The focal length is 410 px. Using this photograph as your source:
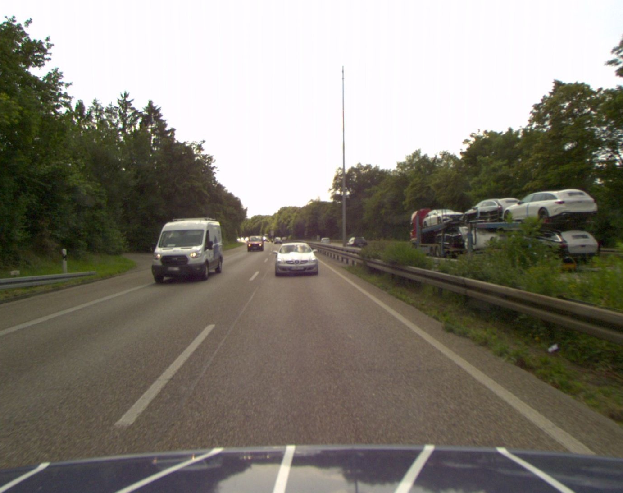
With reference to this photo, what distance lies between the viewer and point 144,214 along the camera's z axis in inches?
1496

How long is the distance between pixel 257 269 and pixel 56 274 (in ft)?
29.8

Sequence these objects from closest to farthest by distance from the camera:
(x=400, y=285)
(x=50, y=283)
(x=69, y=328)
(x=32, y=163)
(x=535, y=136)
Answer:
(x=69, y=328) < (x=400, y=285) < (x=50, y=283) < (x=32, y=163) < (x=535, y=136)

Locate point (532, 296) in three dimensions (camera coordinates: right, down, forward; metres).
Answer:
(3.01, 0.68, 5.80)

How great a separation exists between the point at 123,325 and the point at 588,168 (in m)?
28.3

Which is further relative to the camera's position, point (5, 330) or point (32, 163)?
point (32, 163)

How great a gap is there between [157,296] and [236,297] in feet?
8.66

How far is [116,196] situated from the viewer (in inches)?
1036

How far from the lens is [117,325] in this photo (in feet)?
26.7

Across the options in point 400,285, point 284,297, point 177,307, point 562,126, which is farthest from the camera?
point 562,126

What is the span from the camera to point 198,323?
8.19m

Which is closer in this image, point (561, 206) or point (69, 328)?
point (69, 328)

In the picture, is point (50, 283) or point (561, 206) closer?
point (50, 283)

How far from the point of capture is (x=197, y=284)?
15200mm

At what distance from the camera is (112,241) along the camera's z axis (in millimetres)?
25226

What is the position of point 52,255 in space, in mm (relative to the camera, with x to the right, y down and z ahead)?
(-12706, 437, 19352)

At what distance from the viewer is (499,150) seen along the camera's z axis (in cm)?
3938

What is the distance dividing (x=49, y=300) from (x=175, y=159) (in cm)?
3262

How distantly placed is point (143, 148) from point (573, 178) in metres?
37.1

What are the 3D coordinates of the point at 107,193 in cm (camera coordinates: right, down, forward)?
(-1319, -342, 2569)

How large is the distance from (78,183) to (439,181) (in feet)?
121

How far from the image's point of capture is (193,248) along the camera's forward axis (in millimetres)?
15503

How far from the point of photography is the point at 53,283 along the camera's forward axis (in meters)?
14.3
